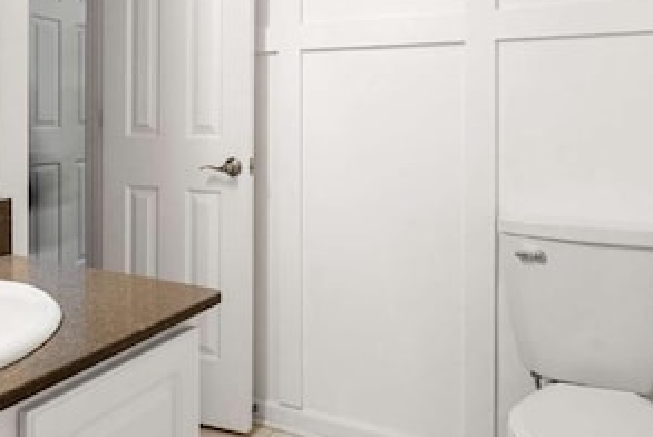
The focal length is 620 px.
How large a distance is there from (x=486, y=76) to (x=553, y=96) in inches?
7.7

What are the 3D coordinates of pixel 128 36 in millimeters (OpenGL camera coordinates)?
(-739, 678, -2206)

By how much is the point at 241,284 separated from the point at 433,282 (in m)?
0.65

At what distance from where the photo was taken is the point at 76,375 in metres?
0.84

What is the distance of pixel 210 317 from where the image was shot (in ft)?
7.54

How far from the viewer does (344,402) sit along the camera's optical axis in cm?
221

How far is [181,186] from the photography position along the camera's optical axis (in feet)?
7.25

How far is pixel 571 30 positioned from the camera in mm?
1748

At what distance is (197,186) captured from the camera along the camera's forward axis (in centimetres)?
219

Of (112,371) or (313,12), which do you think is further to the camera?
(313,12)

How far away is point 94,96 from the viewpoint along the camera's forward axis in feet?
7.67

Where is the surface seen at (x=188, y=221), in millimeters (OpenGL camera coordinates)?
(-500, -4, -2227)

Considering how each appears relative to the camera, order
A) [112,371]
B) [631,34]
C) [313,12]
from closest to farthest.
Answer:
[112,371] → [631,34] → [313,12]

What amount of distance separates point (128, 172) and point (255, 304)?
0.68 m

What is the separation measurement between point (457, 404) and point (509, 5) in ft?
4.05

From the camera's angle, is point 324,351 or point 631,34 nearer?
point 631,34

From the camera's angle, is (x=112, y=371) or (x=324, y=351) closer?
(x=112, y=371)

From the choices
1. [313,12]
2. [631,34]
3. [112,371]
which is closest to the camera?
[112,371]

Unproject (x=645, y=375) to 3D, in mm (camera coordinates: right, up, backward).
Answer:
(782, -376, -1648)

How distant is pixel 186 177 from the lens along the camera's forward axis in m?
2.20

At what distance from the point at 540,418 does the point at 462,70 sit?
99 cm

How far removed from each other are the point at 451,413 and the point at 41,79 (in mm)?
2394

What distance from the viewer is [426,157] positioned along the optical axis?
6.51 ft
